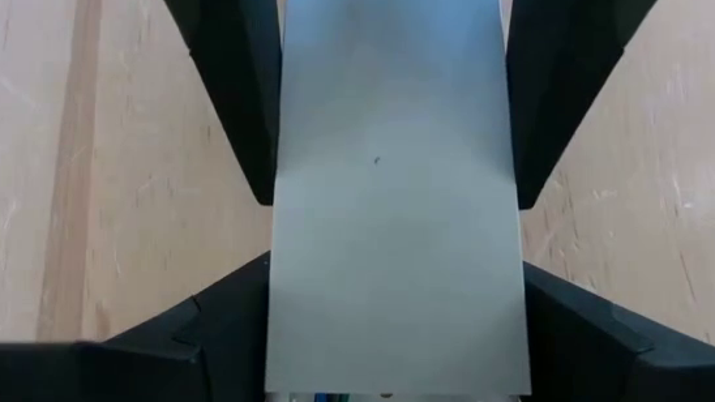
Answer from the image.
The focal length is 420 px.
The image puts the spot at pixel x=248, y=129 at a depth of 3 inches.
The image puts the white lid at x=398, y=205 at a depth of 3 inches.
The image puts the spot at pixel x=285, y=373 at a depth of 3 inches.
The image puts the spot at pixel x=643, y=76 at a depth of 6 inches.
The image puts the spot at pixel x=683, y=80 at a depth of 6 inches.
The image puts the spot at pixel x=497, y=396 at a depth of 3 inches.
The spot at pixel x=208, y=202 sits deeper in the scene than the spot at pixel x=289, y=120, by 2 inches.
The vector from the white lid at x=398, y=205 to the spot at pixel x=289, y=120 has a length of 1 inch.
